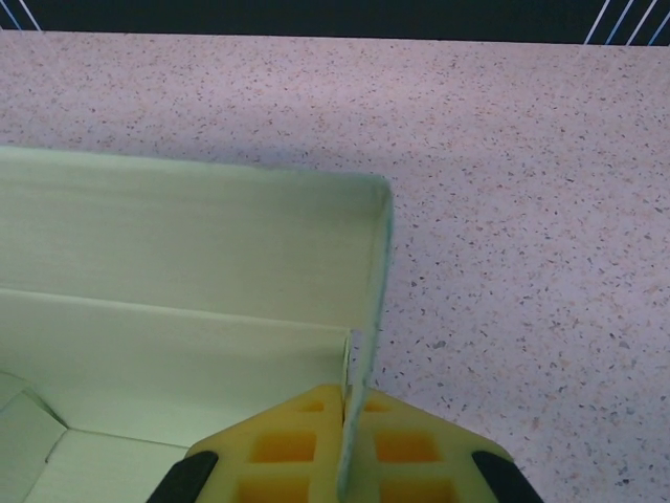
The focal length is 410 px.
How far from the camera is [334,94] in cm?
32.9

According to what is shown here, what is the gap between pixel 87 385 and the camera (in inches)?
5.78

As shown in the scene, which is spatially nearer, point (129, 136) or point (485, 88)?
point (129, 136)

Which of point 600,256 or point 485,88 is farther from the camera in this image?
point 485,88

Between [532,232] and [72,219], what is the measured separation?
0.25 meters

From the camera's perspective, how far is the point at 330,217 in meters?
0.07

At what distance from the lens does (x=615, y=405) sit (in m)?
0.21

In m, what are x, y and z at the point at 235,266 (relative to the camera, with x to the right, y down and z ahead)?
(-0.021, 0.002, 0.086)

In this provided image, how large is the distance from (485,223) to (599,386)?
11.1 cm

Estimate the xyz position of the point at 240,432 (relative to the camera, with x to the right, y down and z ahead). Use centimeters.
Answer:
(-1.6, 3.0, 7.0)

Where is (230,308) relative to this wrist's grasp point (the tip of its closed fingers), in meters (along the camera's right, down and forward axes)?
(-0.026, -0.022, 0.004)

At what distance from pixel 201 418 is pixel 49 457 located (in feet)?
0.29

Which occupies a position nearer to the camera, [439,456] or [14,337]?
[439,456]

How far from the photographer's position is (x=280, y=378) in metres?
0.12

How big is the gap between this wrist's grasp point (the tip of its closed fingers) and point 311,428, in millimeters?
23

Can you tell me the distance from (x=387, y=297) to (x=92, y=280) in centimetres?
16.9

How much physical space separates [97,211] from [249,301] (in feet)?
0.12

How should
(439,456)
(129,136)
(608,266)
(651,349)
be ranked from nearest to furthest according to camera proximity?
(439,456)
(651,349)
(608,266)
(129,136)

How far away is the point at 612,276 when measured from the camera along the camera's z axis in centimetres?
24.4

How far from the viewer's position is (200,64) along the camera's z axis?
1.155 ft

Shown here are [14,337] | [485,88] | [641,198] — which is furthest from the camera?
[485,88]

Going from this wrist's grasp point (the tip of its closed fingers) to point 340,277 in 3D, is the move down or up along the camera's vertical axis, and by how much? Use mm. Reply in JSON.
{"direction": "up", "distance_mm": 30}

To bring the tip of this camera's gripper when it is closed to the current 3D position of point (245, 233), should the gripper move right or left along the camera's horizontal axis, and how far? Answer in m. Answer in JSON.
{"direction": "left", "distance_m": 0.019}

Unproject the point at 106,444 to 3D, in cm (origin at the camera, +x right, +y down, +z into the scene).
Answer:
(-10.6, 8.7, 18.7)

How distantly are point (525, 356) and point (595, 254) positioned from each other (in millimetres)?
87

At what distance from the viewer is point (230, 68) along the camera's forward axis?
1.142 feet

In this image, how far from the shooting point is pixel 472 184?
0.28 metres
